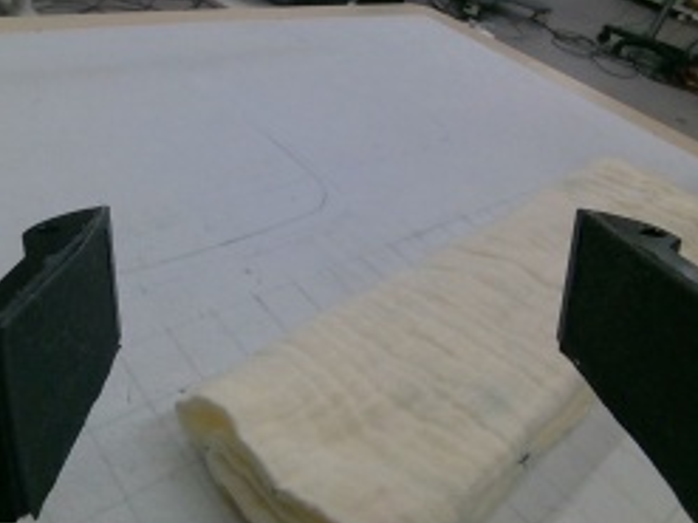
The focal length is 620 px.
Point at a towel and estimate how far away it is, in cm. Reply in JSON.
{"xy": [374, 428], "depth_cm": 18.0}
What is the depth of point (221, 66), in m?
0.42
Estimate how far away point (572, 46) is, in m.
3.09
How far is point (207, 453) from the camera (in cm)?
17.5
